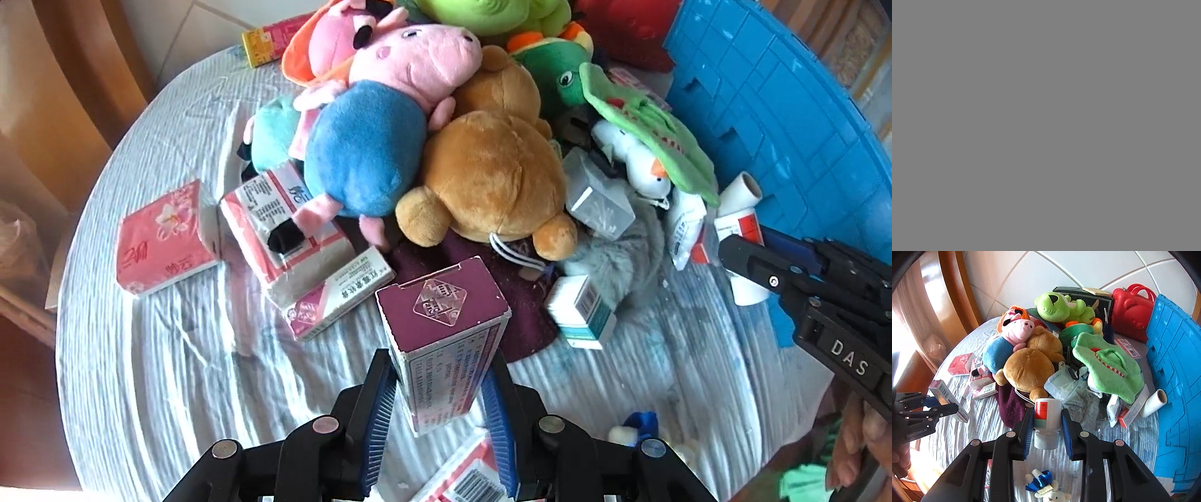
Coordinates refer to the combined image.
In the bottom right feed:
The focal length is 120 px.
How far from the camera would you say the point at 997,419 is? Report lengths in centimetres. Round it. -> 31
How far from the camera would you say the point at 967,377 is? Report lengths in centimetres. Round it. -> 41
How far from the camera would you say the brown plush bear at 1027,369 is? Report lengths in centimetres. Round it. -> 26
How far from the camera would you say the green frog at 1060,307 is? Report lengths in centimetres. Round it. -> 30
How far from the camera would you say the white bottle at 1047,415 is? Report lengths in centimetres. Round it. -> 11
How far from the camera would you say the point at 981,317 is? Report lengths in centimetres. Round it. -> 70
